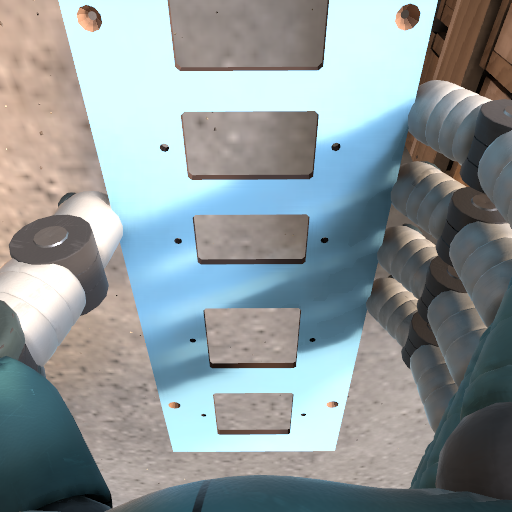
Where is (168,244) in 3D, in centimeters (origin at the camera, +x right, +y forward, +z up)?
(-2.7, 14.5, 0.4)

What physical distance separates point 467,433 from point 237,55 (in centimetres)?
32.9

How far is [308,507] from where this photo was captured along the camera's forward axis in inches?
1.44

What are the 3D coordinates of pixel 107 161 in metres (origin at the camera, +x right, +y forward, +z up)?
(-0.040, 0.126, 0.026)

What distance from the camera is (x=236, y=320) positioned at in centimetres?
51.9

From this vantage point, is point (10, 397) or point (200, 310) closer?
point (10, 397)

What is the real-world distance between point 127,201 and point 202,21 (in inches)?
9.17

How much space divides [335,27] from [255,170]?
0.29 metres

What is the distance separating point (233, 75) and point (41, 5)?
0.896 feet

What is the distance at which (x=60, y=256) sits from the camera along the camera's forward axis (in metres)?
0.11

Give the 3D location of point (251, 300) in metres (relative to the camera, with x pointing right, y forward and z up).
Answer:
(-0.002, 0.162, -0.016)

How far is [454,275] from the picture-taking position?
127mm

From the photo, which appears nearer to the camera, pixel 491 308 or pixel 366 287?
pixel 491 308

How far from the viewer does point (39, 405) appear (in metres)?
0.08

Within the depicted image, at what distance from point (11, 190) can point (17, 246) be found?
33.2 centimetres

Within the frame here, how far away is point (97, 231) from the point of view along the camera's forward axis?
0.13 meters

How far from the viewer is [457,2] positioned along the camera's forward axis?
26.9 centimetres

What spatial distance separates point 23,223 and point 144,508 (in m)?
0.44

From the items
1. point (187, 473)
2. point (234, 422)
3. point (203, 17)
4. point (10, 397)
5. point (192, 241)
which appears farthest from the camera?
point (187, 473)

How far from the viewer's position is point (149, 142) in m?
0.12

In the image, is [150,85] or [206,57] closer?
[150,85]

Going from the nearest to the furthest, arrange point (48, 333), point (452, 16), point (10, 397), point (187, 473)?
point (10, 397) < point (48, 333) < point (452, 16) < point (187, 473)

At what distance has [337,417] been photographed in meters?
0.21
